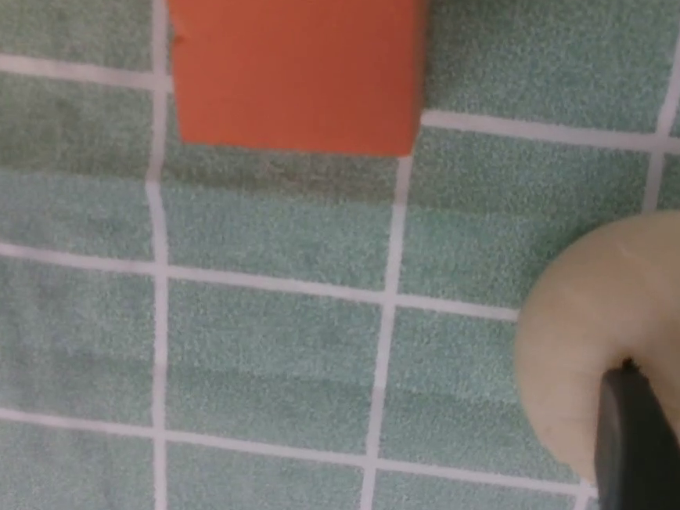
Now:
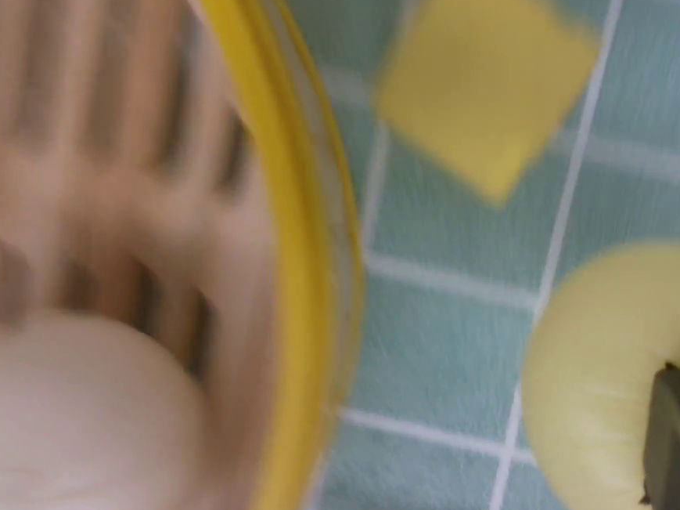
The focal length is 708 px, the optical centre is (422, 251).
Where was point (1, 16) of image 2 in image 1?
out of view
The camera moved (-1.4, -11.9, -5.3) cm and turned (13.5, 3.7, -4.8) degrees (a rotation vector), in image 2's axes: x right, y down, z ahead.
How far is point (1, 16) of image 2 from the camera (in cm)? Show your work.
Match in image 1: out of view, so can't triangulate
Depth ≈ 14.8 cm
